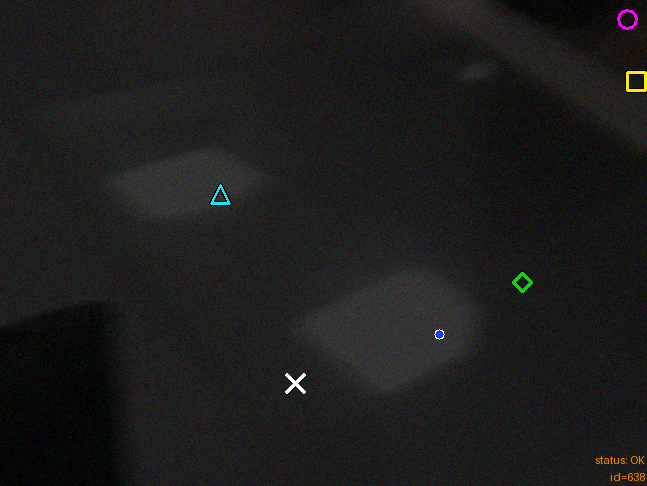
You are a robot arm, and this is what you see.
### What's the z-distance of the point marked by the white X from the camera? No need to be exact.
165 millimeters.

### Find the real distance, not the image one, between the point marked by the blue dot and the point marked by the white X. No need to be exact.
30 millimeters.

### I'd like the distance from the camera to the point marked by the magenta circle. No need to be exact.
175 millimeters.

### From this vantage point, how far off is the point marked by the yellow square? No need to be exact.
158 millimeters.

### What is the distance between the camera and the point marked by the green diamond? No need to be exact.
188 millimeters.

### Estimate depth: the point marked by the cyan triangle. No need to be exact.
188 millimeters.

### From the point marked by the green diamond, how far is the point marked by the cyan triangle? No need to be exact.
62 millimeters.

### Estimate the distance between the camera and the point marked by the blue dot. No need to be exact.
176 millimeters.

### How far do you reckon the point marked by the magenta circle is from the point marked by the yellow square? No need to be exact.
23 millimeters.

